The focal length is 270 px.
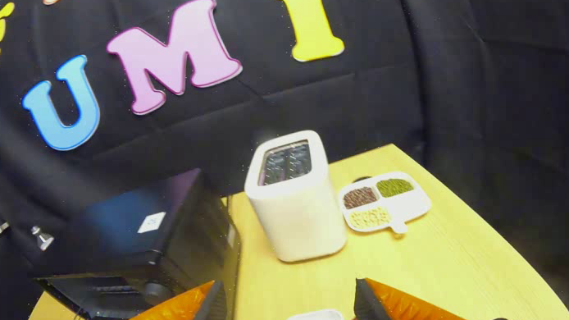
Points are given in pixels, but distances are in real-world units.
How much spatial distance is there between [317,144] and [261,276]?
26.2 centimetres

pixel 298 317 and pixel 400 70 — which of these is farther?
pixel 400 70

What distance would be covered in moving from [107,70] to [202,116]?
1.190 ft

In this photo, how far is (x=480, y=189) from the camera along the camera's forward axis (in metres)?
0.766

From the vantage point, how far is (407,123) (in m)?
0.881

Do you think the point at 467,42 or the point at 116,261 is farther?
the point at 467,42

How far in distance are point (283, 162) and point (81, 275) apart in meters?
0.353

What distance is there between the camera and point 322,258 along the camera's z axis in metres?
0.386

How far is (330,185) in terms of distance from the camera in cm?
36.4

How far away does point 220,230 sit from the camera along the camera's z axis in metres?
0.403

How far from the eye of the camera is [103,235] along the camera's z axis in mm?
304

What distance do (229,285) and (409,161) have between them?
467mm

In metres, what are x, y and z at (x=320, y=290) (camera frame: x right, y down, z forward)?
(0.050, 0.206, 0.327)

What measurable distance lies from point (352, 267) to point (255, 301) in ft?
0.510

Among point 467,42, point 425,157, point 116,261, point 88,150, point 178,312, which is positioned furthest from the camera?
point 425,157

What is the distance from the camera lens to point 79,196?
2.505 ft

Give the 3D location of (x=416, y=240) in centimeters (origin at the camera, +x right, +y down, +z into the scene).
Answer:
(19.7, 13.5, 34.9)

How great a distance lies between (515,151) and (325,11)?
76.5 centimetres

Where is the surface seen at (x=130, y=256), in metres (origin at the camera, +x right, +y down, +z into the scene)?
(-0.166, 0.116, 0.237)

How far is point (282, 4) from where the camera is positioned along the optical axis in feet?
2.202

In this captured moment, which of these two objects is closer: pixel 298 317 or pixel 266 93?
pixel 298 317

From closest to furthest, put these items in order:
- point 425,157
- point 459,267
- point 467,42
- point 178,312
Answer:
point 178,312 < point 459,267 < point 467,42 < point 425,157

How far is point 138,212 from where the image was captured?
0.332m
